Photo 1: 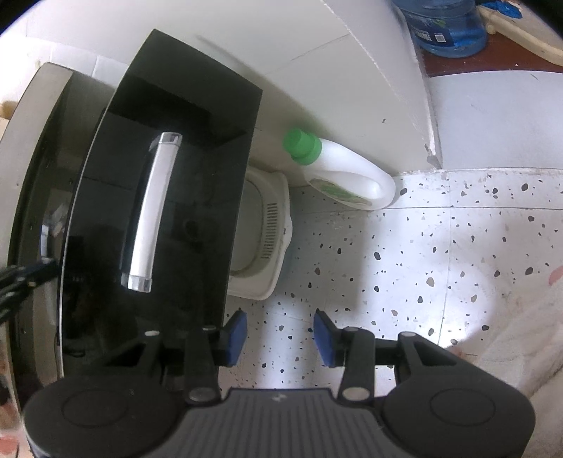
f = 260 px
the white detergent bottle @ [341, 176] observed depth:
47.5 centimeters.
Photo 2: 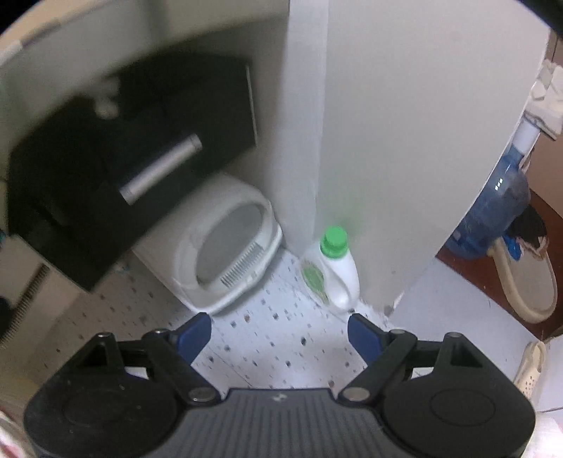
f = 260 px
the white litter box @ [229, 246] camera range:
62.1 centimeters.
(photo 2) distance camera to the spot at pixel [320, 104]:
37.2 centimeters.
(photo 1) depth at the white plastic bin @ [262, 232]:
64.4 centimeters.
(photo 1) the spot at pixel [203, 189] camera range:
27.3 centimeters.
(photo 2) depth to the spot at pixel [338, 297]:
64.6 centimeters.
